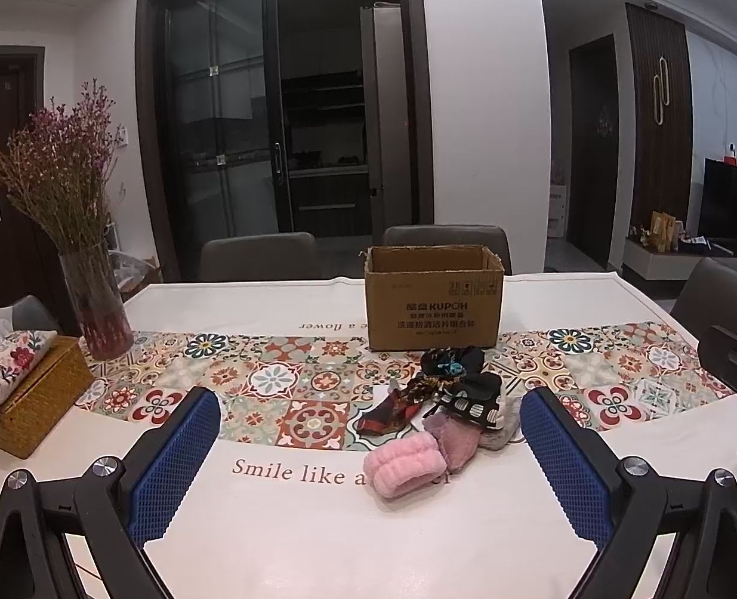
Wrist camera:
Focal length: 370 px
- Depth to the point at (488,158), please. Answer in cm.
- 156.2 cm.
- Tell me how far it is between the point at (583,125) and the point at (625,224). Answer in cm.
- 121.9 cm.
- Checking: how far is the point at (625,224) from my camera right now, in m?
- 2.400 m.
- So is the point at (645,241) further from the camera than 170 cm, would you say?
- Yep.
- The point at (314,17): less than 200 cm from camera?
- Nope.
